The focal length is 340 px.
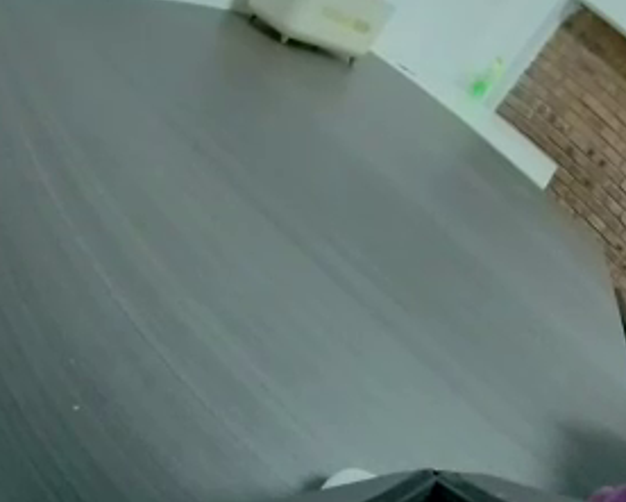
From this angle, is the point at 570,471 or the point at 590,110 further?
the point at 590,110

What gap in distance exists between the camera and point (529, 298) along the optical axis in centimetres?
25.8

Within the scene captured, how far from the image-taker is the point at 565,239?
45.8 centimetres

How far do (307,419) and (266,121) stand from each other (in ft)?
0.786

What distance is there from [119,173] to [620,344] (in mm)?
493

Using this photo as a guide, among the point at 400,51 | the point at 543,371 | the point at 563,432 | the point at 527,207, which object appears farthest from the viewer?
the point at 400,51

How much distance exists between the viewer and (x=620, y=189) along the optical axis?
1152 millimetres

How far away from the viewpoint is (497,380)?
0.554 feet

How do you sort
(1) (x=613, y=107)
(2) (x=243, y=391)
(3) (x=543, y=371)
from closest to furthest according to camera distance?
(2) (x=243, y=391), (3) (x=543, y=371), (1) (x=613, y=107)

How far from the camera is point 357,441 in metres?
0.119

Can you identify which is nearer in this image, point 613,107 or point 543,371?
point 543,371

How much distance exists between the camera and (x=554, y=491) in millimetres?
120

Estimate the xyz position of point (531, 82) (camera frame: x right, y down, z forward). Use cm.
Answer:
(93.1, -81.7, 130.0)

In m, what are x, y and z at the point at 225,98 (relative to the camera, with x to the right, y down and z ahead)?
(-0.076, -0.125, 0.291)

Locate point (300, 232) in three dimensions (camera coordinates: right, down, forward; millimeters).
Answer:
(-7, -10, 200)

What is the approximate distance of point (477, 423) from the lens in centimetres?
14.1

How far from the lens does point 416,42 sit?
929 millimetres

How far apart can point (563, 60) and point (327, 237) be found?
168.7cm

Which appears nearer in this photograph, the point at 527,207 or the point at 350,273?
the point at 350,273

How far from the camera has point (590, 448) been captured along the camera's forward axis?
0.150 metres

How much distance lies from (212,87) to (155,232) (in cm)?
18.8

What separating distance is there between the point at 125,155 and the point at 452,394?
0.216 meters

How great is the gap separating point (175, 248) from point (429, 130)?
0.463 metres
